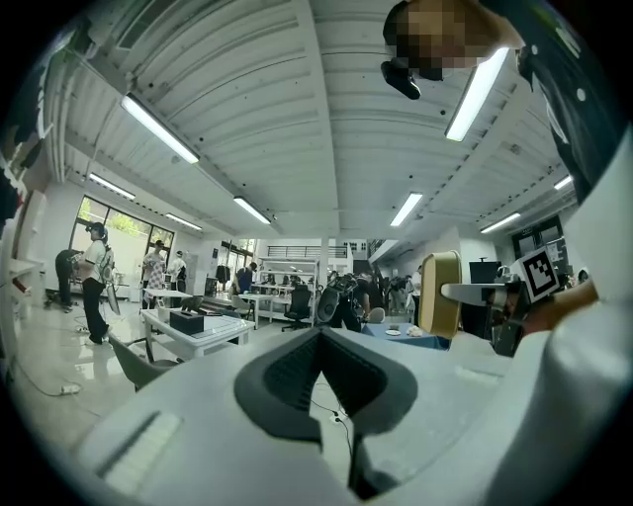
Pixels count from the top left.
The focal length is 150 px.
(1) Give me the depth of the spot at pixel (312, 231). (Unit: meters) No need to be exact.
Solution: Approximately 4.55 meters.
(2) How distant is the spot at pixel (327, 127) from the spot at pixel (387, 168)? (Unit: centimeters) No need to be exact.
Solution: It's about 117 centimeters.
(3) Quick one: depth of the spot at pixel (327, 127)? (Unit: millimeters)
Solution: Approximately 1257 millimeters.
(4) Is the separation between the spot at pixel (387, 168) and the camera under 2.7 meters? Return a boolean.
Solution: true
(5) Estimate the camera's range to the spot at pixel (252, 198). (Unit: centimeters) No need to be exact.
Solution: 297 centimeters from the camera.
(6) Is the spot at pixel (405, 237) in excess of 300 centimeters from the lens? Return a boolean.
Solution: true
